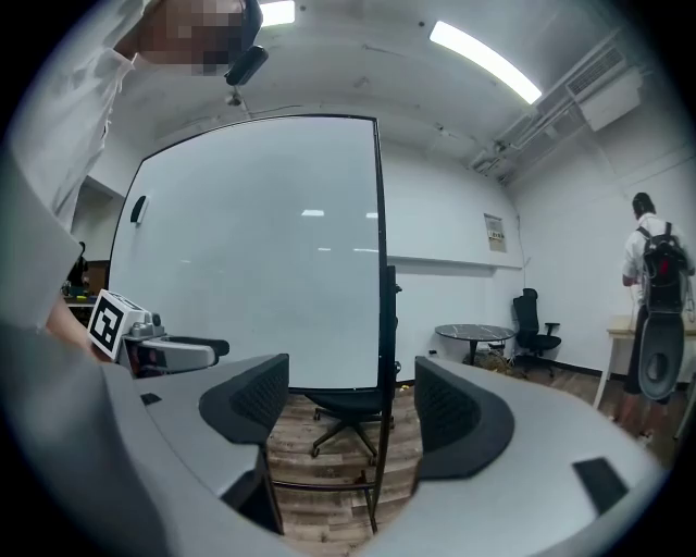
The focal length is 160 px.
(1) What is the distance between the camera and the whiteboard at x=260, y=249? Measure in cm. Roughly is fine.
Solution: approx. 37 cm
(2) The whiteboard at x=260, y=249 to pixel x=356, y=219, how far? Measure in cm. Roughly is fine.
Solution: approx. 25 cm
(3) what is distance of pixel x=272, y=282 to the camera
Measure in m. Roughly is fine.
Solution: approx. 0.37 m
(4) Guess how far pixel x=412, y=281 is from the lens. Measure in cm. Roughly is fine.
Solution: approx. 183 cm
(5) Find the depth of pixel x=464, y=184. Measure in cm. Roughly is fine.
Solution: approx. 203 cm
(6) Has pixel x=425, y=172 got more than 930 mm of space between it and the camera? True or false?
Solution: true
